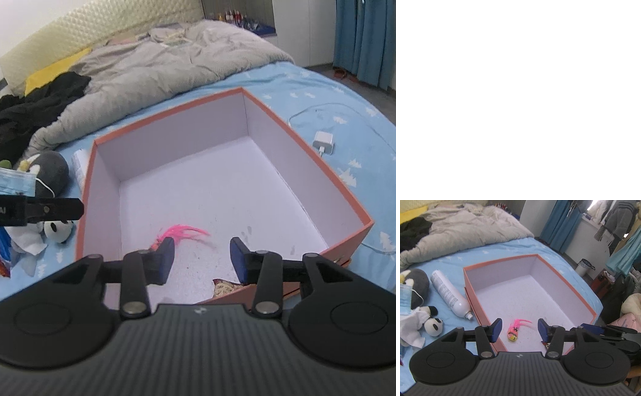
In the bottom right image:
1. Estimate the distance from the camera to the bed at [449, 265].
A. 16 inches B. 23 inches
A. 16 inches
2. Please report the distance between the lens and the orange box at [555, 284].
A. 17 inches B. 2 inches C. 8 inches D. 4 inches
A. 17 inches
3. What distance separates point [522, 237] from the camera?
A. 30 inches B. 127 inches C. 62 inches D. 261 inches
A. 30 inches
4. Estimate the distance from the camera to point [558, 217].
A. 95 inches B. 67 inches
B. 67 inches
